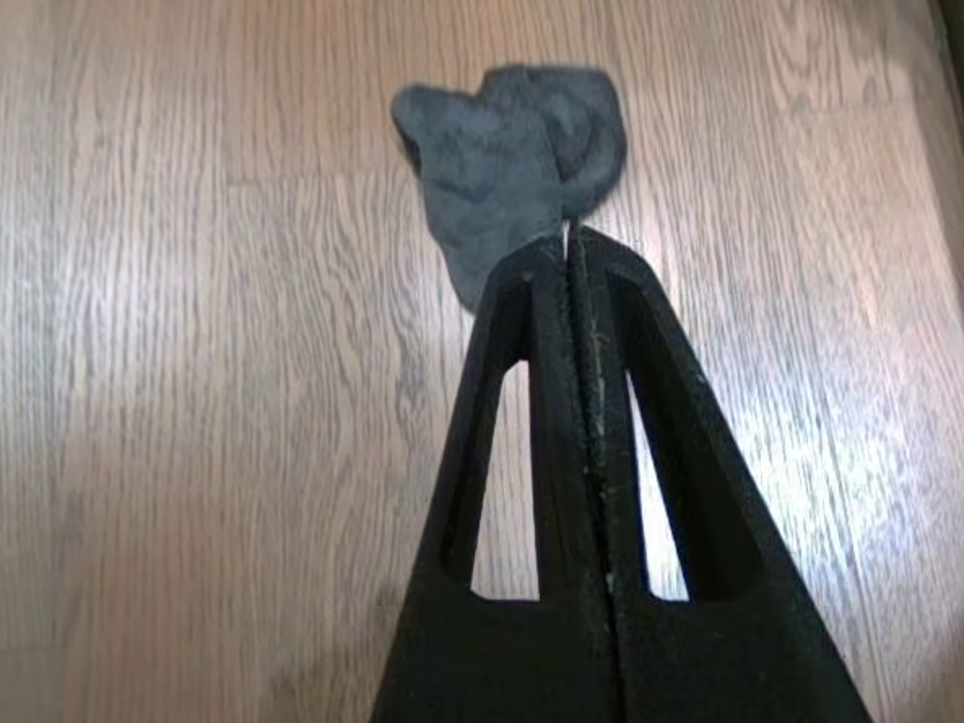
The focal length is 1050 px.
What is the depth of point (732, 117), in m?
0.706
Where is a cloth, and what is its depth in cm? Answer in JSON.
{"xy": [504, 151], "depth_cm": 65.9}
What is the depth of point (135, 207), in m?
0.728
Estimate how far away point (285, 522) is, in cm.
66.1
